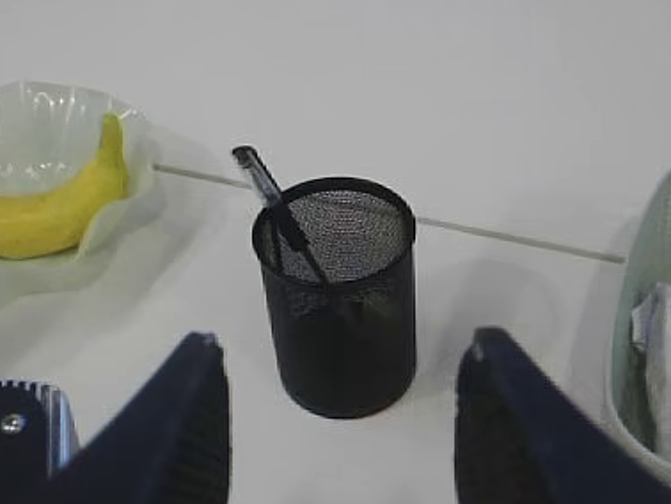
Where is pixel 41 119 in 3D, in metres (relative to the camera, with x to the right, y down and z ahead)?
(-0.220, -0.099, 0.653)

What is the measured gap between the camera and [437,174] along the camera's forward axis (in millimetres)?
627

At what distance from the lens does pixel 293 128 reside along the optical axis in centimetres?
68.3

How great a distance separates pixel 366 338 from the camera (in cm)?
44.1

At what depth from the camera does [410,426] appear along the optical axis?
0.474 metres

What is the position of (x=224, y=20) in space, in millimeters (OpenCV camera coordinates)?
(-107, -222, 822)

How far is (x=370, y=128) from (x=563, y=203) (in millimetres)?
165

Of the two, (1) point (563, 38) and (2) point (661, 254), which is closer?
(2) point (661, 254)

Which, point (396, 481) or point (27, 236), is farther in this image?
point (27, 236)

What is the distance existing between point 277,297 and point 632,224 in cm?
26.7

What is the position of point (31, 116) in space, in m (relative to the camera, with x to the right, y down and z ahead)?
(-0.228, -0.102, 0.653)

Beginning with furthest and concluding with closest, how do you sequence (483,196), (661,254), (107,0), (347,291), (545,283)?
(107,0) > (483,196) > (545,283) > (661,254) > (347,291)

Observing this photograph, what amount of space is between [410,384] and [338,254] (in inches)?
3.25

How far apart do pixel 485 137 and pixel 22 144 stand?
0.349 metres

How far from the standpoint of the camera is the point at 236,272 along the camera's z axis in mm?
569

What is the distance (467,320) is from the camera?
0.524 meters

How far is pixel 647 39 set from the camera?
0.738 m

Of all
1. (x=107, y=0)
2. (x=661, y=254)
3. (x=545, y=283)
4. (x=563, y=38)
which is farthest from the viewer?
(x=107, y=0)

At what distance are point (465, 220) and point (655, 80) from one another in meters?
0.231

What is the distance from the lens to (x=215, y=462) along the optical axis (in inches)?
4.23

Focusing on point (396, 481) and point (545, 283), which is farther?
point (545, 283)

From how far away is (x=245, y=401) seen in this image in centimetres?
49.5

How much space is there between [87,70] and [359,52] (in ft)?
0.798
